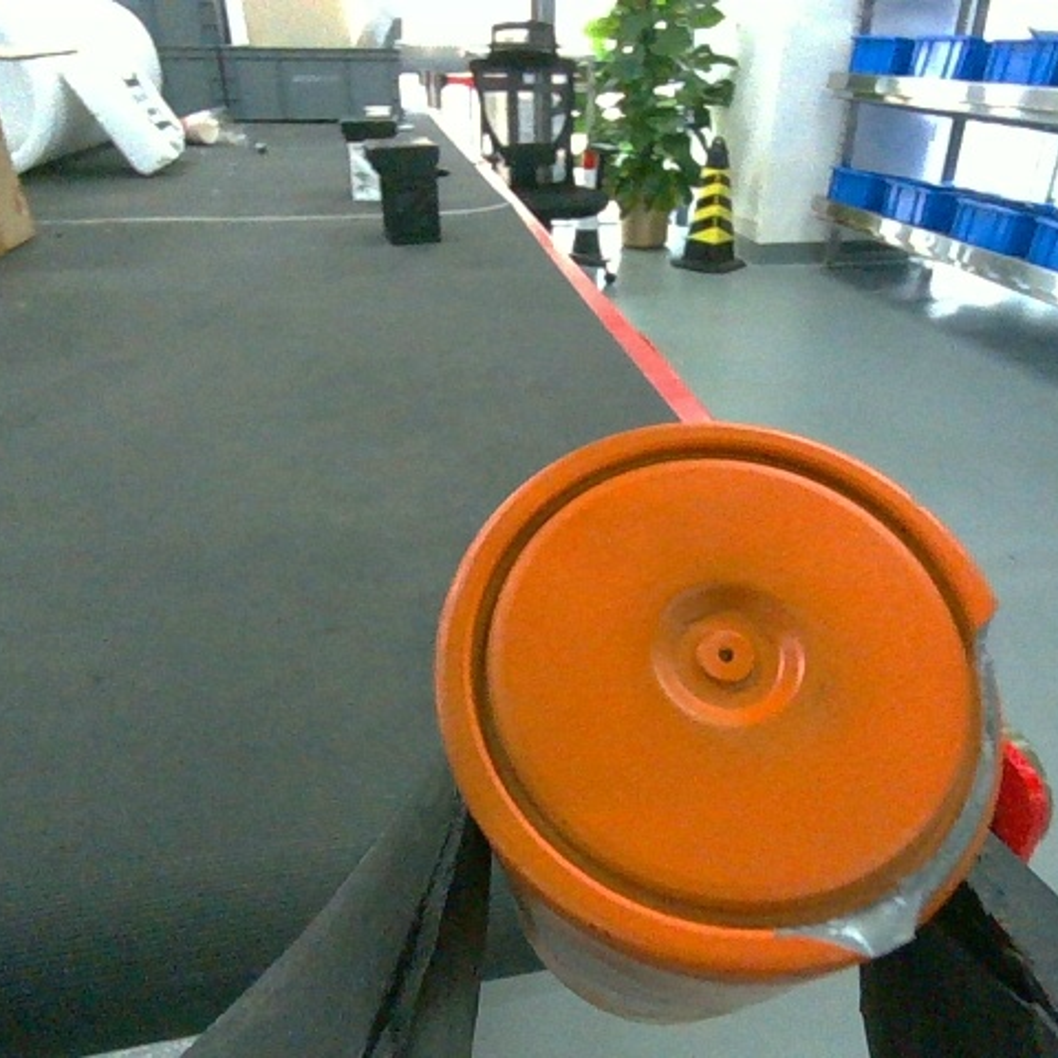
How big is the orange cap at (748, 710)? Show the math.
Real span ≈ 4.2 cm
Edges: (461, 566), (959, 816)
Span in the image = √((959 - 461)² + (816 - 566)²) = 557 px
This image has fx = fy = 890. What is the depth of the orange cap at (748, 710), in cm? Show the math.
Depth = focal length × real span / span in the image = 890 × 4.2 / 557 = 6.7 cm
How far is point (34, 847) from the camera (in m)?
0.366
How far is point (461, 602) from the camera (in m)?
0.068
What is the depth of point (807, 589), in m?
0.067
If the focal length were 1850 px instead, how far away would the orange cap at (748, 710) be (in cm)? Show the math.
Depth = focal length × real span / span in the image = 1850 × 4.2 / 557 = 13.9 cm
